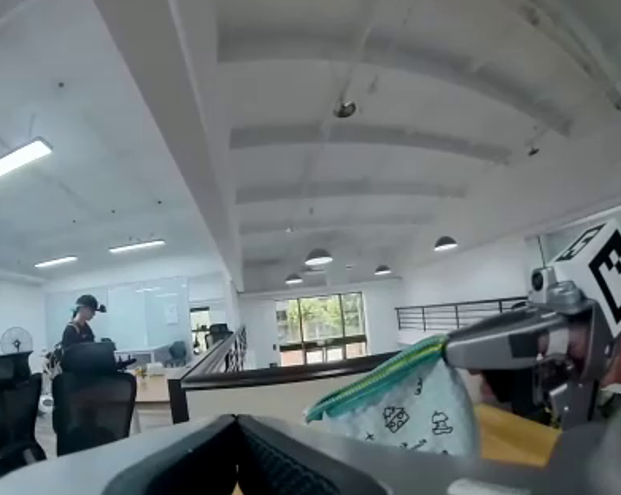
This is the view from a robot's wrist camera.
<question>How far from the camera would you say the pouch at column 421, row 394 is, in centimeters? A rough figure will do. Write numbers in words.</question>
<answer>nineteen centimetres</answer>
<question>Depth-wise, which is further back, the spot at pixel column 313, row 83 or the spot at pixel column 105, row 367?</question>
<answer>the spot at pixel column 313, row 83</answer>
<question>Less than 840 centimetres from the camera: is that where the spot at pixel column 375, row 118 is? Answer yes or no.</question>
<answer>yes</answer>
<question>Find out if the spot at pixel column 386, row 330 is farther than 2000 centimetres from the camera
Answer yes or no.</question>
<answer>no</answer>
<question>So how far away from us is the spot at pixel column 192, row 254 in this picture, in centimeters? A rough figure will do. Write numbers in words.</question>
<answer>five hundred thirty-seven centimetres</answer>
